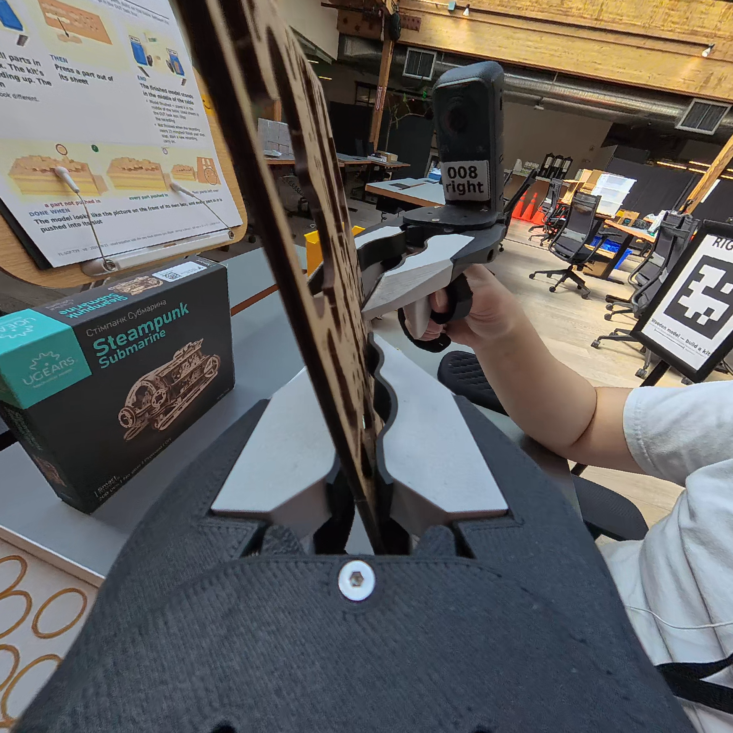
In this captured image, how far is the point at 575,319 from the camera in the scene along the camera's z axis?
3080mm

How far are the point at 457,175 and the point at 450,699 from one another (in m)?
0.281

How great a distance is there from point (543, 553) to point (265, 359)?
0.463 m

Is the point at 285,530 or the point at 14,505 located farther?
the point at 14,505

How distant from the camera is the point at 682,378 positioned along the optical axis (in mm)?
2471

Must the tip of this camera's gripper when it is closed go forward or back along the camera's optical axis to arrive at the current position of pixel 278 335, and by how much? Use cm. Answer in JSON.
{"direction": "forward", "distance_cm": 38.2}

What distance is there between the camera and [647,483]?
151.4cm

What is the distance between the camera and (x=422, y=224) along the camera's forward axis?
0.754 feet

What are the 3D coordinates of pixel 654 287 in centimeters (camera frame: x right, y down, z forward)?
(224.5, -61.5, 240.0)

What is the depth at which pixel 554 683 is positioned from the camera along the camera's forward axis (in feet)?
0.132

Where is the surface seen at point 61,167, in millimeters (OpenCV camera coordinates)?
(-296, -193, 299)

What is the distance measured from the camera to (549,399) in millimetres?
339

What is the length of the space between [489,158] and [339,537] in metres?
0.330

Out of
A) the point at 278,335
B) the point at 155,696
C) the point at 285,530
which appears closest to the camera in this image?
the point at 155,696

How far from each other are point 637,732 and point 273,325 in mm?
570

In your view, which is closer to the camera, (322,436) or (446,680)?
(446,680)

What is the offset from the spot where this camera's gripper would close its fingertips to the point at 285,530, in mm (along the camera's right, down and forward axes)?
(-15, 47, -92)

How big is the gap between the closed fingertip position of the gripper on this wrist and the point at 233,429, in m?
0.083

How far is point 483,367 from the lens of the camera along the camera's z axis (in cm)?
35.1

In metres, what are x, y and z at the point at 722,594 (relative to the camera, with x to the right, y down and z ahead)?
(0.278, 0.178, 0.240)

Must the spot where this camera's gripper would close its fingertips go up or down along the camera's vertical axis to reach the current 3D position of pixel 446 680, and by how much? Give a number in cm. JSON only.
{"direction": "down", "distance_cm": 5.6}

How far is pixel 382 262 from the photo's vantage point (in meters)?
0.228

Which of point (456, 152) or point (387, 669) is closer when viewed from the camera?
point (387, 669)

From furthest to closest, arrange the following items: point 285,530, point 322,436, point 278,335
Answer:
point 278,335
point 322,436
point 285,530

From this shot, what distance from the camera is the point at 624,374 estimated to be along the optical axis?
2.330 meters

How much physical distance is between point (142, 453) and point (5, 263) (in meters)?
0.207

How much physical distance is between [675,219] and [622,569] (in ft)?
12.013
